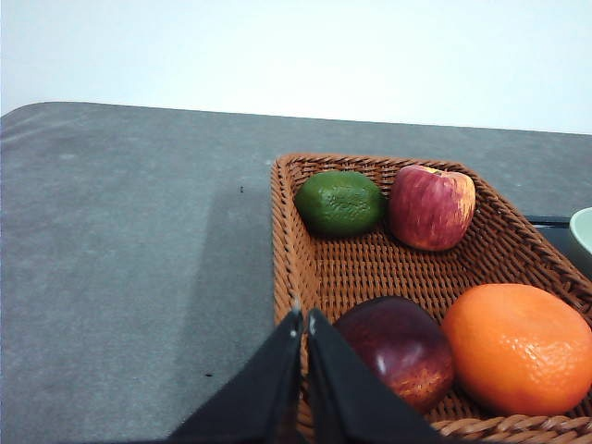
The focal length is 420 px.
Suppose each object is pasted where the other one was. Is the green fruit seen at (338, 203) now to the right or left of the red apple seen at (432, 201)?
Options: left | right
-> right
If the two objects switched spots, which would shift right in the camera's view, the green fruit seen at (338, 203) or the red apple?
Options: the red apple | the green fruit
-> the green fruit
